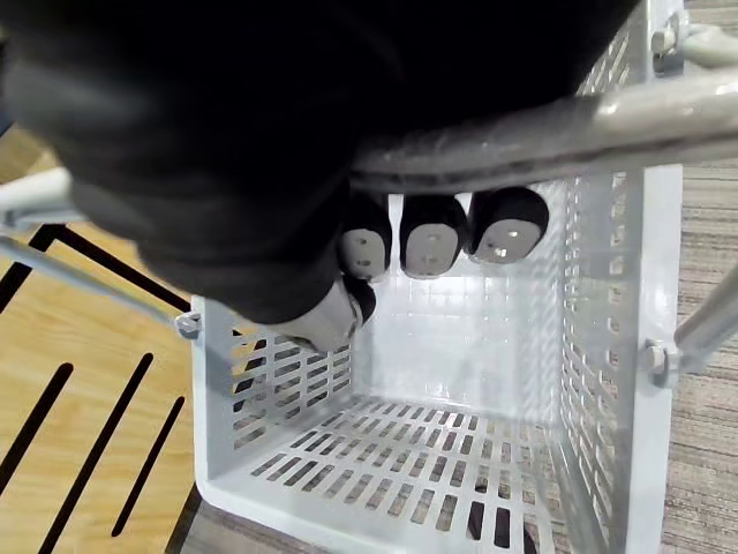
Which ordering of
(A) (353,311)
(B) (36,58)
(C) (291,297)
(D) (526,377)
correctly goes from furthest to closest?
(D) (526,377), (A) (353,311), (C) (291,297), (B) (36,58)

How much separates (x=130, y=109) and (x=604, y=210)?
8.64 inches

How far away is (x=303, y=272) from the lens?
0.233 ft

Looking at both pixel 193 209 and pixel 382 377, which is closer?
pixel 193 209

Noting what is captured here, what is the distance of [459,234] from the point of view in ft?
0.284

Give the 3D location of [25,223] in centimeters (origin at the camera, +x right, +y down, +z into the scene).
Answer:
(-9.6, -1.9, 9.9)

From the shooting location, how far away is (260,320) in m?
0.083

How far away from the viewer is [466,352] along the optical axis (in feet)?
1.187

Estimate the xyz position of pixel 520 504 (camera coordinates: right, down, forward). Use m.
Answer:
(0.108, 0.144, 0.234)

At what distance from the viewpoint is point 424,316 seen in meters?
0.376

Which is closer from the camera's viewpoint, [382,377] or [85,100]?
[85,100]

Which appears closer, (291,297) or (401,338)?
(291,297)

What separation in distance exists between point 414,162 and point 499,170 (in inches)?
0.59

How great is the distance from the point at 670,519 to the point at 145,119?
74.5 cm

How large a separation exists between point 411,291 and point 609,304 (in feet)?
0.698

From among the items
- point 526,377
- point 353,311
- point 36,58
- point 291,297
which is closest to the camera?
point 36,58

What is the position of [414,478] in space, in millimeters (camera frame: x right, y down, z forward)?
(41, 139, 258)

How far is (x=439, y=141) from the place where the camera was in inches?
2.43

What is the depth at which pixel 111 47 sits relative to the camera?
0.038 m

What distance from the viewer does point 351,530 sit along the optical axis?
0.701ft

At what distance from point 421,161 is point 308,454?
0.284 meters

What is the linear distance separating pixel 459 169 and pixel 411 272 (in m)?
0.043

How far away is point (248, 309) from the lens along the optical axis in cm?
7.8
